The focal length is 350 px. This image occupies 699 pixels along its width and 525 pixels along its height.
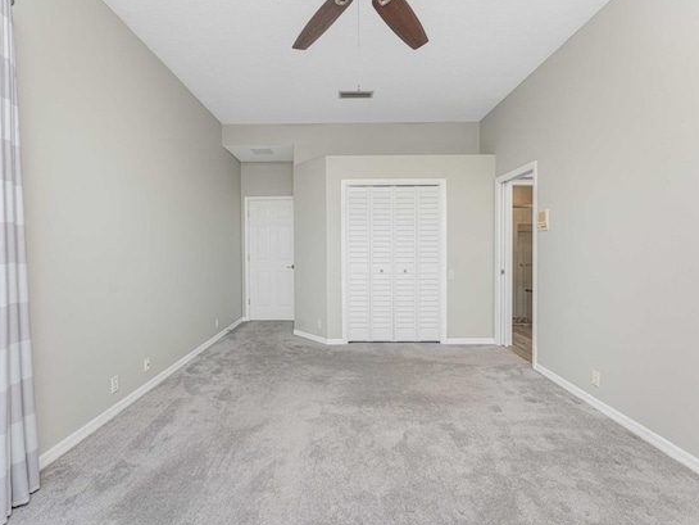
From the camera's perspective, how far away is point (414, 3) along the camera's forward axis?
94.8 inches

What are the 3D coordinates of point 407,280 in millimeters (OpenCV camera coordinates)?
(732, 225, 4450)

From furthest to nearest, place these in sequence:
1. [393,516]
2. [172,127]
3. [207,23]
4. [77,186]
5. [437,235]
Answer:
1. [437,235]
2. [172,127]
3. [207,23]
4. [77,186]
5. [393,516]

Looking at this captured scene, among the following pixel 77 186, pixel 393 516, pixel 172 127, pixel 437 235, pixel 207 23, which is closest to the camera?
pixel 393 516

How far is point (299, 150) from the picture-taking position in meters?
4.80

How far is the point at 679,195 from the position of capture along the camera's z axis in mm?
1994

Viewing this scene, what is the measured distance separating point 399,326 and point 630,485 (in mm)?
2777

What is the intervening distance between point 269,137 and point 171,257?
233 centimetres

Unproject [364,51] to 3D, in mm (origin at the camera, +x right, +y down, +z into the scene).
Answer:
(132, -1865, 3038)

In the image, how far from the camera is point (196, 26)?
103 inches

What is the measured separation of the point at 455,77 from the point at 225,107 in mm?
2680

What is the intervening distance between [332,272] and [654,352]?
3.09 m

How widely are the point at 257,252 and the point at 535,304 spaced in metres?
4.15

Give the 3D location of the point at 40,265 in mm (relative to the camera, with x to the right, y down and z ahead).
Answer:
(-1714, 12, 1877)

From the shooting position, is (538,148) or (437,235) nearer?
(538,148)

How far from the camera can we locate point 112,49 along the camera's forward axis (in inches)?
96.8

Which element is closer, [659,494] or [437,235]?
[659,494]

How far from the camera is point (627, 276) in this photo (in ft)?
7.74

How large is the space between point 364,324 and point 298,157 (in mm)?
2471

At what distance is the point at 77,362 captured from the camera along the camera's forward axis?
7.05ft

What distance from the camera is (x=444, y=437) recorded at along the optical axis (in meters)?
2.24

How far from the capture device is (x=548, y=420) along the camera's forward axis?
246 centimetres

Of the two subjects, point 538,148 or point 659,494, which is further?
point 538,148
